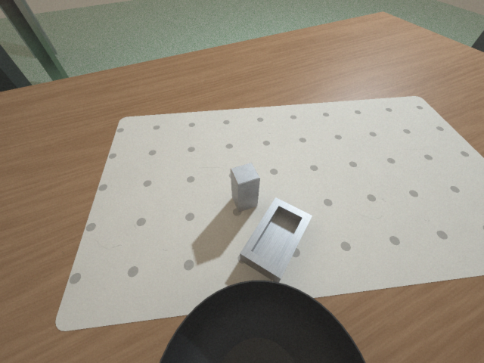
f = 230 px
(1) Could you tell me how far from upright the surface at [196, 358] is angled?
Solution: 45°
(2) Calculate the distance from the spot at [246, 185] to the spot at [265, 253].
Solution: 73 millimeters
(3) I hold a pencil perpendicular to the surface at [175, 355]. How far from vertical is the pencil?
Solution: 67°
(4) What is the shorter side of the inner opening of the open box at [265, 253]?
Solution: 29 millimeters
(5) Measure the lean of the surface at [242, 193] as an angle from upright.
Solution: 0°
